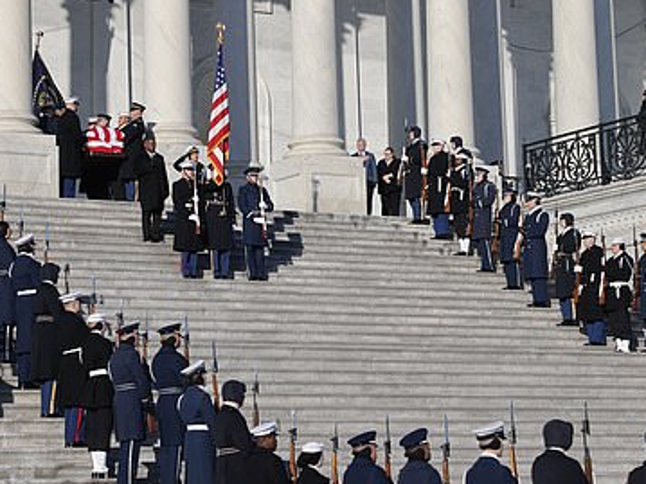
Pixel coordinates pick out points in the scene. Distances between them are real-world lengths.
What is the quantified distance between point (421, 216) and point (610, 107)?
978cm

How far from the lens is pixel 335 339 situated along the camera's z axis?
78.1ft

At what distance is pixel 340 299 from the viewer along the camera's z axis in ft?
83.9

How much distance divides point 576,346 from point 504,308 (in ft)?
4.56

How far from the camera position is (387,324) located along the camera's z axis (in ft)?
81.9

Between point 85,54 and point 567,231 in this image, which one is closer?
point 567,231

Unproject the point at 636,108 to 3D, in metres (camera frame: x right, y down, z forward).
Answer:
(7.19, -3.07, 45.55)

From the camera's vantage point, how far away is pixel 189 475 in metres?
17.2

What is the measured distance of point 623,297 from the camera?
26.0 meters

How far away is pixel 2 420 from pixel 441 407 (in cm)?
528

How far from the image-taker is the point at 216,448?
16639mm

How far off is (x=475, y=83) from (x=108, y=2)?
24.4 ft

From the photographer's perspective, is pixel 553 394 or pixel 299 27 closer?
pixel 553 394

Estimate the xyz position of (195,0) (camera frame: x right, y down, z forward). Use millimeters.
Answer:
(-2522, -4765, 38754)

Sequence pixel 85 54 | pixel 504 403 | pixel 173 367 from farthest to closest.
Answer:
pixel 85 54, pixel 504 403, pixel 173 367

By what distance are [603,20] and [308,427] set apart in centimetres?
1951

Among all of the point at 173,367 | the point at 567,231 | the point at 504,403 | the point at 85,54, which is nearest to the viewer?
the point at 173,367

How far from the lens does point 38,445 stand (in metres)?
18.9

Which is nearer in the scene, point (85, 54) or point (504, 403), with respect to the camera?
point (504, 403)

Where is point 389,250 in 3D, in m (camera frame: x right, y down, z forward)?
(0.95, 0.13, 28.20)

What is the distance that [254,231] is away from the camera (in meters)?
25.7

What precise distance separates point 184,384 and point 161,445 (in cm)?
60

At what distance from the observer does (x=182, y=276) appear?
25.3 m
